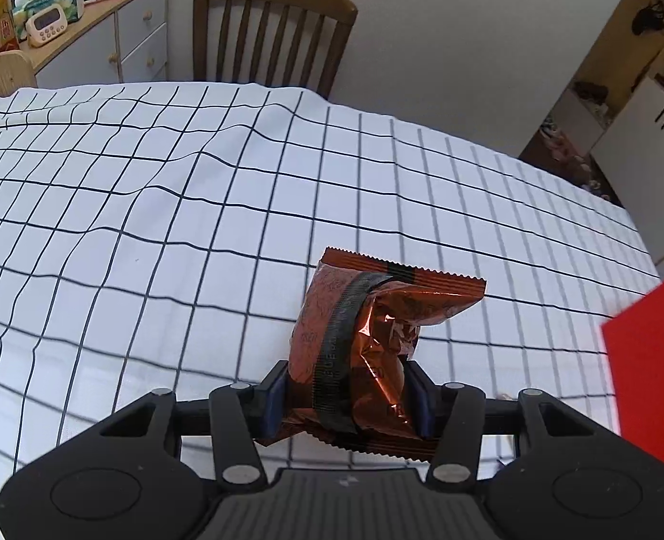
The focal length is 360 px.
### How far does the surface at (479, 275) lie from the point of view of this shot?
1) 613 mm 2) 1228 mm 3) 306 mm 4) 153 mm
3

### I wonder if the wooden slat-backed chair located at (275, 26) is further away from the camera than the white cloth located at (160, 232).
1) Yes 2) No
1

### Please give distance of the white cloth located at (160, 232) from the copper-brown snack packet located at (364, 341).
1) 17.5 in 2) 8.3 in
2

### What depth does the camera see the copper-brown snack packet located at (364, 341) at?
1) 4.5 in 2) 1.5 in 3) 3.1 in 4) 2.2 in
1

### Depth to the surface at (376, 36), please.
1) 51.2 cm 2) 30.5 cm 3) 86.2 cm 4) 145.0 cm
3

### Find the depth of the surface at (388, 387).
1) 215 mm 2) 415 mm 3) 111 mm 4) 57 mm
3

